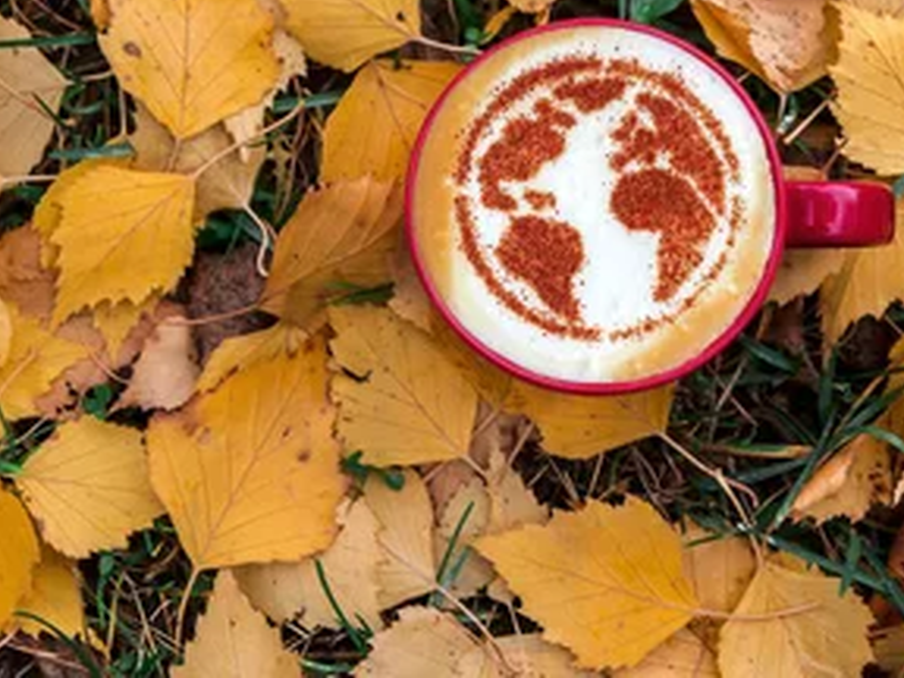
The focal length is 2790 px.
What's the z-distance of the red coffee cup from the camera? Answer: 669 mm
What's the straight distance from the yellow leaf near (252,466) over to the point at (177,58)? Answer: 105 mm
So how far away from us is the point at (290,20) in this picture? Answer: 710 mm
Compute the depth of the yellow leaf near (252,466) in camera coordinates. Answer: 707 mm
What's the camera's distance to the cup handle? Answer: 666 mm
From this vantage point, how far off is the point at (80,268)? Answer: 705 mm
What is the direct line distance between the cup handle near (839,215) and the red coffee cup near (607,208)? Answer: 55 mm
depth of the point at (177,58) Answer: 707 mm
